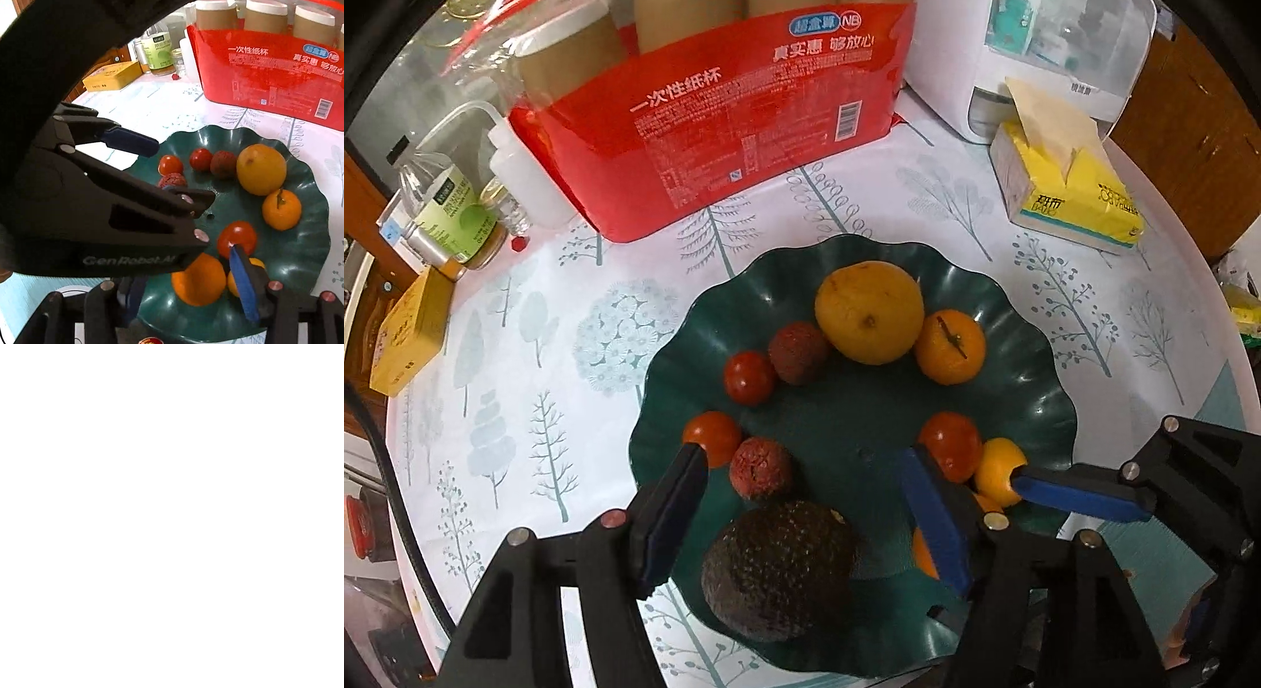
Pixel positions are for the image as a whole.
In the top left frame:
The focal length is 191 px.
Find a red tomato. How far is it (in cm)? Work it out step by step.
Position in the image: (237, 238)
Edge pixels: (217, 242), (257, 236)
Size in the image = sqrt((257 - 217)**2 + (242 - 236)**2) = 40 px
Actual size ~ 3.5 cm
Distance = focal length * actual size / size in the image = 191 * 3.5 / 40 = 16.7 cm
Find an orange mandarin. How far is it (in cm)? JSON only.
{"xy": [199, 280], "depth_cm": 12.8}
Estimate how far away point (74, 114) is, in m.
0.107
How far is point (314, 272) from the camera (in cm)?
13.1
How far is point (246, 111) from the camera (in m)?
0.287
